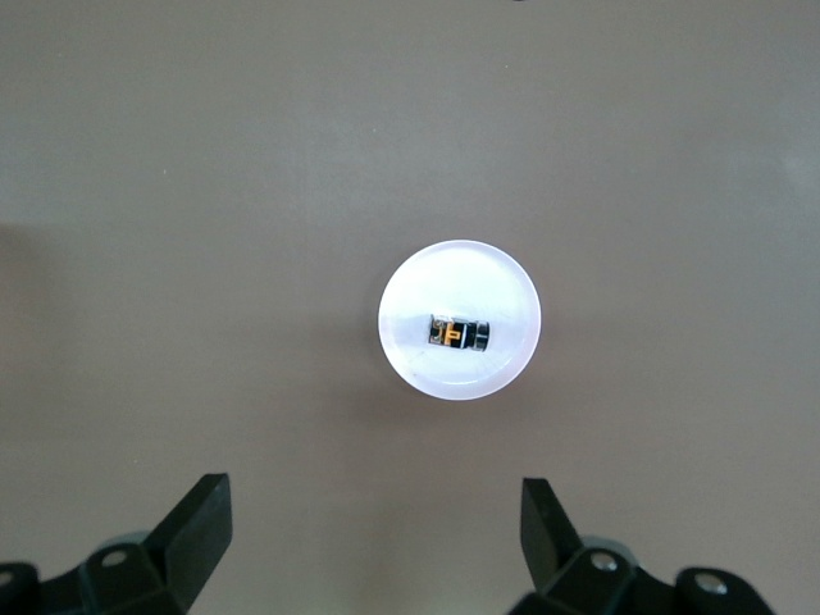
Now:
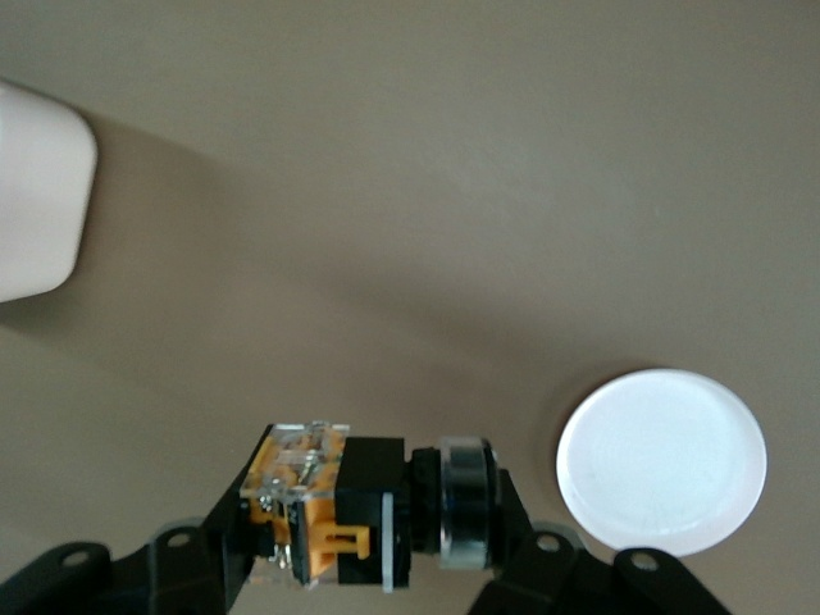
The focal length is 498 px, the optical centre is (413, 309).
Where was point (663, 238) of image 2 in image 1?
[392, 156]
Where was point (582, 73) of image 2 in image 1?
[281, 55]
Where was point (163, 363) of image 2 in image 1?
[46, 410]
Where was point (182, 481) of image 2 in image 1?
[102, 504]
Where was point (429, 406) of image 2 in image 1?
[276, 355]
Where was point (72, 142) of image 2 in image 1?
out of view
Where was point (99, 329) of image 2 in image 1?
out of view
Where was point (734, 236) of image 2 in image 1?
[442, 135]
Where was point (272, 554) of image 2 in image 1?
moved
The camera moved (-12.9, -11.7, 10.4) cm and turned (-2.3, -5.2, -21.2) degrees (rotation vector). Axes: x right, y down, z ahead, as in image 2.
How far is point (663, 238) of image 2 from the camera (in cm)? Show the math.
Same point in image 1: (392, 156)
Lens distortion: small
Corrected for the turn = (392, 156) rotated by (2.3, 5.2, 21.2) degrees = (498, 145)
Parallax in x = 498 - 663 = -165 px
Pixels from centre = 498 - 413 = 85 px
Depth = (focal length × move right - pixels from centre × move ahead) / parallax = (498 × (-12.9) - 85 × 10.4) / (-165) = (-6424.2 - 884) / (-165) = -7308.2 / (-165) = 44.3 cm
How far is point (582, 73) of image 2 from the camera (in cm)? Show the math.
Same point in image 1: (281, 55)
Lens distortion: small
Corrected for the turn = (281, 55) rotated by (2.3, 5.2, 21.2) degrees = (430, 10)
Parallax in x = 430 - 582 = -152 px
Pixels from centre = 430 - 413 = 17 px
Depth = (focal length × move right - pixels from centre × move ahead) / parallax = (498 × (-12.9) - 17 × 10.4) / (-152) = (-6424.2 - 176.8) / (-152) = -6601 / (-152) = 43.4 cm
